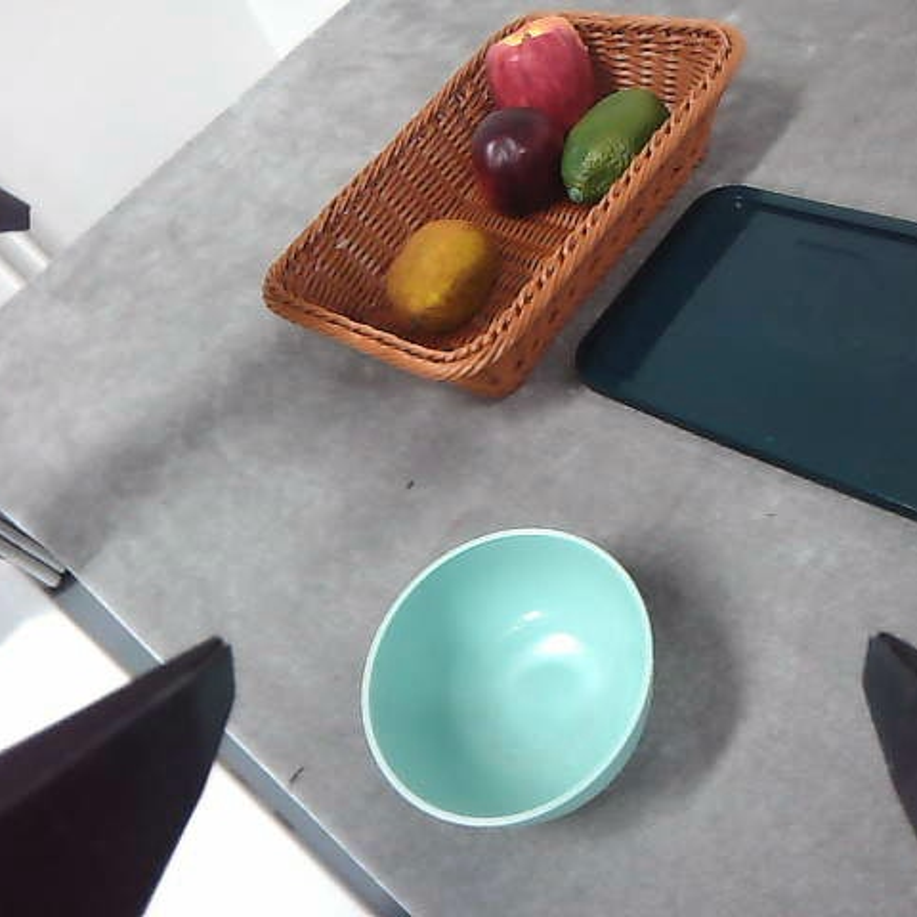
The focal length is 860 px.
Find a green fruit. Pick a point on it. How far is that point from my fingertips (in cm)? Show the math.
Where the fingertips would meet: at (555, 663), depth ≈ 12.3 cm
Green fruit: at (612, 142), depth ≈ 49.9 cm
Ahead = object depth - fingertip depth = 49.9 - 12.3 = 37.6 cm
Right of the fingertips ≈ 3.6 cm
Down from the fingertips ≈ -21.1 cm
Distance = √(ahead² + right² + down²) = √(37.6² + 3.6² + (-21.1)²) = 43.3 cm
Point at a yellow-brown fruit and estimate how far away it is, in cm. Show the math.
Pixel: (442, 276)
Edges: (409, 326), (476, 226)
Span in pixels = √((476 - 409)² + (326 - 226)²) = 120 px
Real span ≈ 7.0 cm
Depth = focal length · real span / span in pixels = 860 · 7.0 / 120 = 50.2 cm
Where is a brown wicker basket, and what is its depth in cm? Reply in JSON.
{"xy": [667, 144], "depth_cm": 47.6}
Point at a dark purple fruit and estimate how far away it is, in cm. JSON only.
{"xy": [514, 153], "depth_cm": 51.6}
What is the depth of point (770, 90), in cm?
57.0
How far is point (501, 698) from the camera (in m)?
0.382
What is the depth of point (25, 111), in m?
1.249
